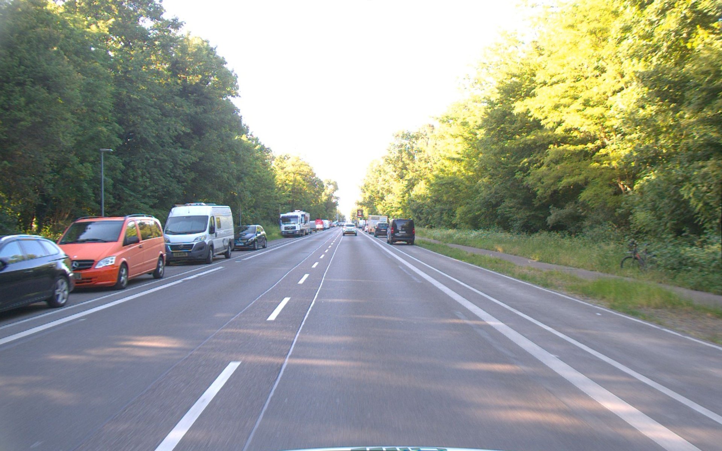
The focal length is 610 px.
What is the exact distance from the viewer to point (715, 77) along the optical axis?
668 inches

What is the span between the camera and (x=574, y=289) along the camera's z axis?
1510cm

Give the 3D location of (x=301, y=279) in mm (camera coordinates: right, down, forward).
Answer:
(-1812, 1515, 16749)

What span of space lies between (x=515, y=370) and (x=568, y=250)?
851 inches

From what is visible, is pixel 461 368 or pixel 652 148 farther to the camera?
pixel 652 148

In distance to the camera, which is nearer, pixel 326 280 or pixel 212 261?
pixel 326 280

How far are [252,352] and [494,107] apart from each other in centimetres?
3235

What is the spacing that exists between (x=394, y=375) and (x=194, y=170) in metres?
44.9

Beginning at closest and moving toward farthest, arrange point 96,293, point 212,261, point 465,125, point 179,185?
point 96,293 < point 212,261 < point 179,185 < point 465,125

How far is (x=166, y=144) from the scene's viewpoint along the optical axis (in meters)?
38.4

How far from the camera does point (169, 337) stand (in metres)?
8.32

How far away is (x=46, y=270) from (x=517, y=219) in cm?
3370

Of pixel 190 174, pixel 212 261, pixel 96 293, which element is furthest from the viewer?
pixel 190 174

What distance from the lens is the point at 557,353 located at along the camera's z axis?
24.2ft

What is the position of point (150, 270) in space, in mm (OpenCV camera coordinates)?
(-6348, 1362, 17813)

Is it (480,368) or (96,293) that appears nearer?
(480,368)

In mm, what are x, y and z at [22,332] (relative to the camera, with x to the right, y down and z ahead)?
(-5346, 1631, 9418)

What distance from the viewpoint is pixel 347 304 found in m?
11.4

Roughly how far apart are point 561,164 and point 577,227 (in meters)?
3.71

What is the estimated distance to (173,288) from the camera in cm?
1518

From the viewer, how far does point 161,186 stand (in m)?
37.7

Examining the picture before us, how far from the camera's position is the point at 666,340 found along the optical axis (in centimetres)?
827

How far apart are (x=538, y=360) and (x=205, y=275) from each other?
14153 millimetres
